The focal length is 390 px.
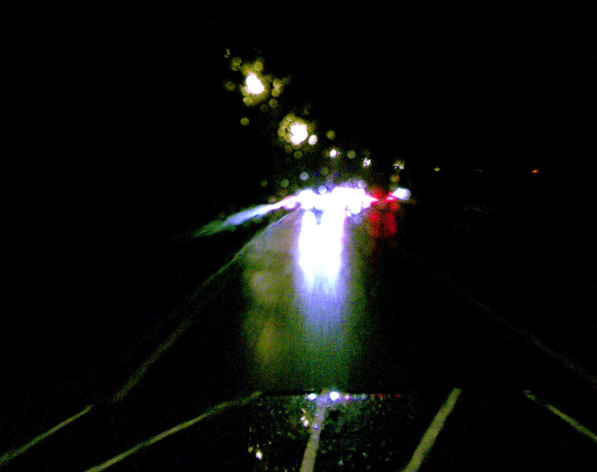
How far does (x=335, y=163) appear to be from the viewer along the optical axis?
6741 centimetres

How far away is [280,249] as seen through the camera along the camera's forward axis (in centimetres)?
1103

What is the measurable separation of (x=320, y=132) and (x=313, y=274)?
119 ft

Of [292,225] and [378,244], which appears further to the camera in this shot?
[292,225]

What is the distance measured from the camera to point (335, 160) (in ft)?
222

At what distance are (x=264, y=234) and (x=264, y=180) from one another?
61.9m

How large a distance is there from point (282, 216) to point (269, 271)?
14.6 m

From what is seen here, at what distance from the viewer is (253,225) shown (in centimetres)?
1760

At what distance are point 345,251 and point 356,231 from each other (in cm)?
474

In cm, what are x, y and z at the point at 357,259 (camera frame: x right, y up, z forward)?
(139, -55, 922)

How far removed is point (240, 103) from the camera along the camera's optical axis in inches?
723

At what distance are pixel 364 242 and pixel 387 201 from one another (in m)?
14.3

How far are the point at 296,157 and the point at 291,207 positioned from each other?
12380mm

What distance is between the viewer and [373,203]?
25.6 meters

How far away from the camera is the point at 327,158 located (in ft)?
221

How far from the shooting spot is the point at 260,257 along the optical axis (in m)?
10.1

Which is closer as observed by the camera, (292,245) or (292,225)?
(292,245)

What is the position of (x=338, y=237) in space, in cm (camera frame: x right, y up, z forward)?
(138, -4, 1334)

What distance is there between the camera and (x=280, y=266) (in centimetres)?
862

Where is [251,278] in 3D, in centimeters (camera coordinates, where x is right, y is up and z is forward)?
(-89, -79, 768)
